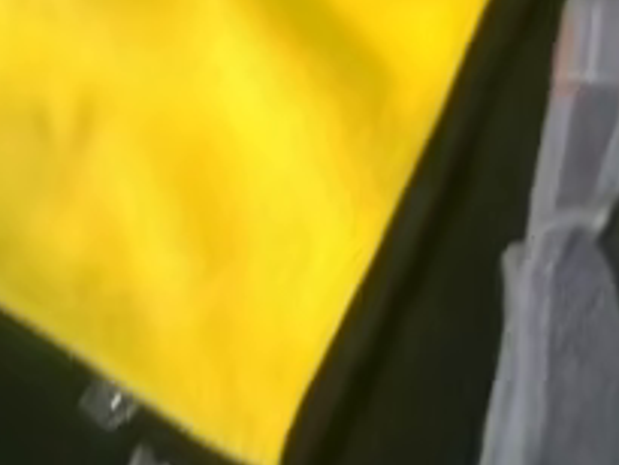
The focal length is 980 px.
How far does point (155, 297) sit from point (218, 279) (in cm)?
2.1

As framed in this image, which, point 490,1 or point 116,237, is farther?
point 116,237

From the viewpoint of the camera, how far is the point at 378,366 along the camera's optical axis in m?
0.271

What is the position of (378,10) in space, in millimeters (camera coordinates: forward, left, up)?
(262, -17, 58)

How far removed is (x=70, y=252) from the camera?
11.36 inches

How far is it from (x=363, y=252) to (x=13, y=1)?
135 mm

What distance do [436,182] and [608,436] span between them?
0.242 ft

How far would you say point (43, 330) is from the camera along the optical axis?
0.293 m

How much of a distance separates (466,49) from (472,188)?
35 mm

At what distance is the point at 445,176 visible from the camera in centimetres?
26.0

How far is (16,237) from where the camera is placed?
11.61 inches

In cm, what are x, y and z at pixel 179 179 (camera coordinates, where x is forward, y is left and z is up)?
(27.8, 3.8, 1.5)

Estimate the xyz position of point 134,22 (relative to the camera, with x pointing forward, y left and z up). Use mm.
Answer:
(283, 51, 61)

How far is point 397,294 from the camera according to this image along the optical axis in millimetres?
267

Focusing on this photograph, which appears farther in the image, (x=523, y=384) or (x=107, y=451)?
(x=107, y=451)

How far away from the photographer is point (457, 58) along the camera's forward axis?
258mm

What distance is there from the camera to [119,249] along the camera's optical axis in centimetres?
28.4

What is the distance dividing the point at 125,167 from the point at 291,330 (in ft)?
0.224

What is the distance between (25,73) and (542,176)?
0.154 metres

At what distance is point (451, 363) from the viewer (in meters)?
0.266
